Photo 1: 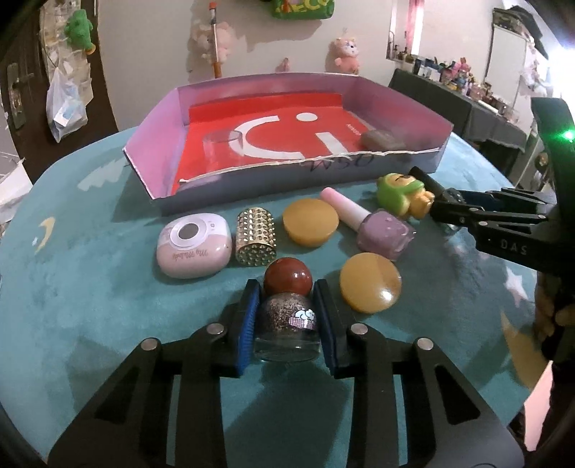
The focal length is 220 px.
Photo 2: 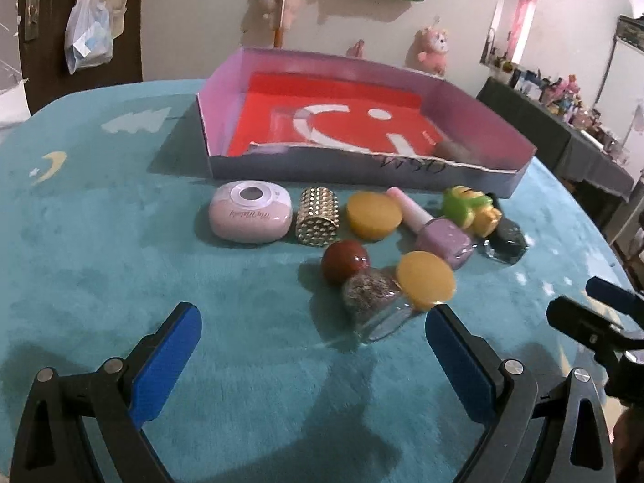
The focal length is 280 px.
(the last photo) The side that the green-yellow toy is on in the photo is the right.
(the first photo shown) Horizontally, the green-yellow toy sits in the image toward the right.
